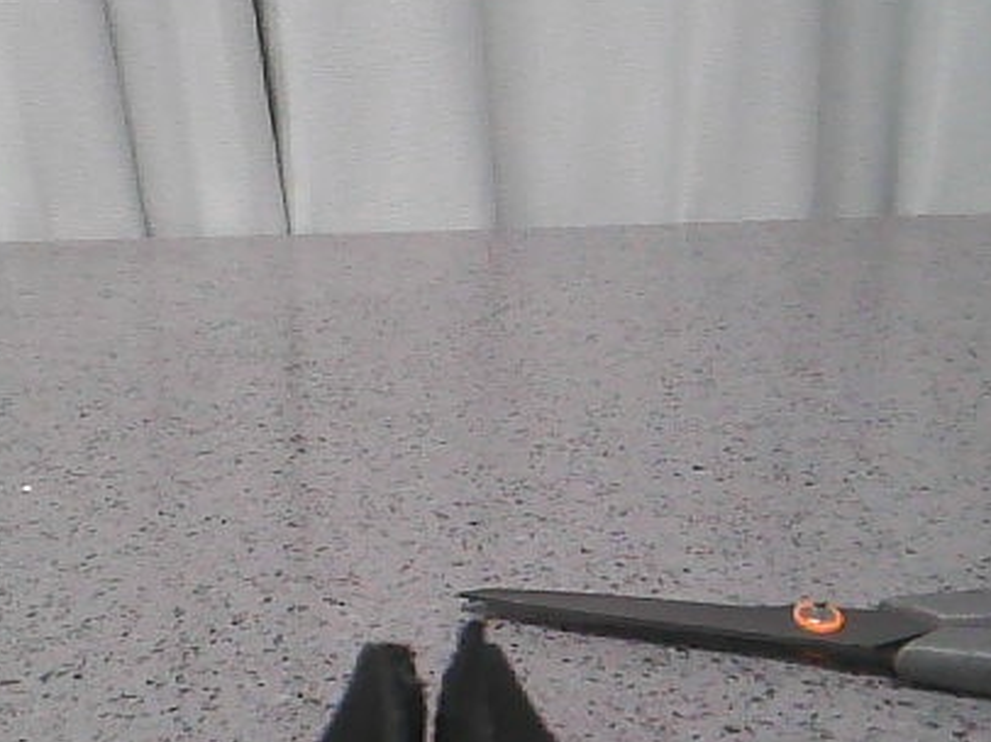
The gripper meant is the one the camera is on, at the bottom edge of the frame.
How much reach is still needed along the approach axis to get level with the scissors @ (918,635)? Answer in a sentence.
The forward offset of the scissors @ (918,635) from the gripper's fingertips along the tool axis is 13.2 centimeters.
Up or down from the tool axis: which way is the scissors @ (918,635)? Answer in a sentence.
To aim directly at the scissors @ (918,635), the end effector must shift, in its own frame, down.
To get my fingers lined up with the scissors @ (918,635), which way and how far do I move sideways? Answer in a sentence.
The lateral offset of the scissors @ (918,635) from the gripper fingertips is 10.9 centimeters right.
